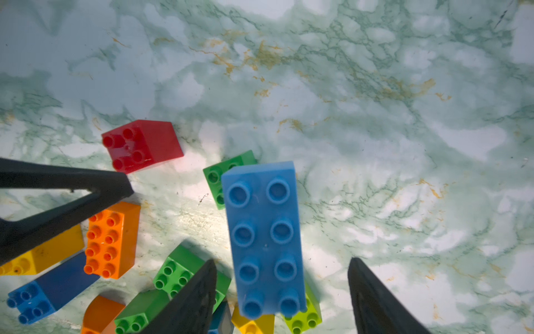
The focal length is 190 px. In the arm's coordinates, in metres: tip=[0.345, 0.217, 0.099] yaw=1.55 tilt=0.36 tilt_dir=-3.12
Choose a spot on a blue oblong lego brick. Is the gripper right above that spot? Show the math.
Blue oblong lego brick: at (263, 237)
Spot straight below the gripper: (278, 269)
Offset right in the picture ~ -0.006 m
Offset up in the picture ~ 0.023 m
Picture right, in the arm's axes = (cos(yaw), sin(yaw)) = (cos(1.55), sin(1.55)) = (0.021, 1.000)
Picture up, in the arm's axes = (-sin(yaw), cos(yaw)) = (-1.000, 0.021)
Move = offset right * picture right + offset up * picture up = -0.006 * (0.021, 1.000) + 0.023 * (-1.000, 0.021) = (-0.023, -0.006) m
Goal = tip + move = (0.345, 0.217) + (-0.023, -0.006) = (0.322, 0.211) m
Length of the move = sqrt((-0.023)**2 + (-0.006)**2) = 0.024 m
Lined up (within 0.02 m)? 0.024 >= 0.02, so no
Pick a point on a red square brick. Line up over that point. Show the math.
Red square brick: at (138, 145)
Spot straight below the gripper: (278, 269)
Offset right in the picture ~ -0.105 m
Offset up in the picture ~ 0.058 m
Picture right, in the arm's axes = (cos(yaw), sin(yaw)) = (cos(1.55), sin(1.55)) = (0.021, 1.000)
Picture up, in the arm's axes = (-sin(yaw), cos(yaw)) = (-1.000, 0.021)
Move = offset right * picture right + offset up * picture up = -0.105 * (0.021, 1.000) + 0.058 * (-1.000, 0.021) = (-0.060, -0.104) m
Goal = tip + move = (0.345, 0.217) + (-0.060, -0.104) = (0.285, 0.113) m
Length of the move = sqrt((-0.060)**2 + (-0.104)**2) = 0.120 m
Lined up already (within 0.02 m)? 0.120 >= 0.02, so no
